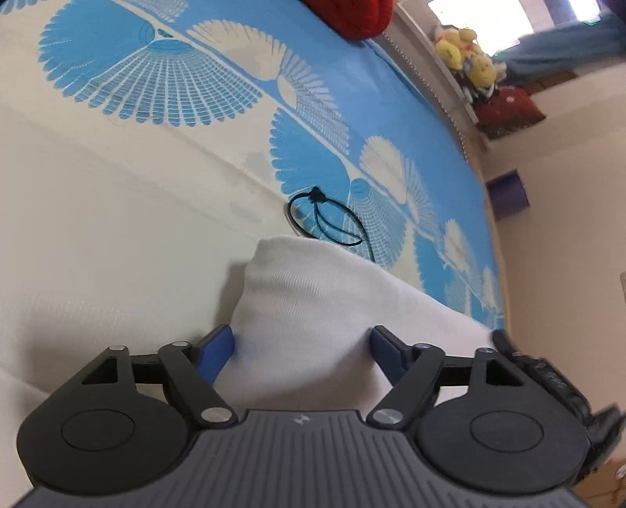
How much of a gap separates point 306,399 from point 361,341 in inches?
1.71

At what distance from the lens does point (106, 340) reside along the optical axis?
0.435 feet

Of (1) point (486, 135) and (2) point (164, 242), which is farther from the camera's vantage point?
(1) point (486, 135)

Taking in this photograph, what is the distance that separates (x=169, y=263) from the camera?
177 mm

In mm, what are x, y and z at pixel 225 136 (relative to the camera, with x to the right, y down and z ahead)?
(-73, -114, 243)

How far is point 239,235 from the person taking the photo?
0.228 m

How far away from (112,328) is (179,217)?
0.300ft

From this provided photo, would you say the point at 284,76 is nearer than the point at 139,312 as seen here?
No

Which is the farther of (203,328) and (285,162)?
(285,162)

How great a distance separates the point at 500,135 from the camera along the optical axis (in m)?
1.118

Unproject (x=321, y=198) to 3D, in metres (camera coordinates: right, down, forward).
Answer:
(0.019, -0.069, 0.316)

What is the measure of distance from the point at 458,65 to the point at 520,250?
35.25 inches

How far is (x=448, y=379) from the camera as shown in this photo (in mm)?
88

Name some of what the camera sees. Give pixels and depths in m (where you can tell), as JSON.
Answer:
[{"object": "thin black cord", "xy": [324, 218]}, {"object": "folded white garment", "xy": [324, 312], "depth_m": 0.151}, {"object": "bedsheet", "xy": [98, 242], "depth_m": 0.147}]

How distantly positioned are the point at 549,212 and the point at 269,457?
5.194 feet

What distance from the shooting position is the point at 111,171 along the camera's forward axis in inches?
6.35

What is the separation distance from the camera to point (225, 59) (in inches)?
10.46

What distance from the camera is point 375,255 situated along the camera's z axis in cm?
36.1
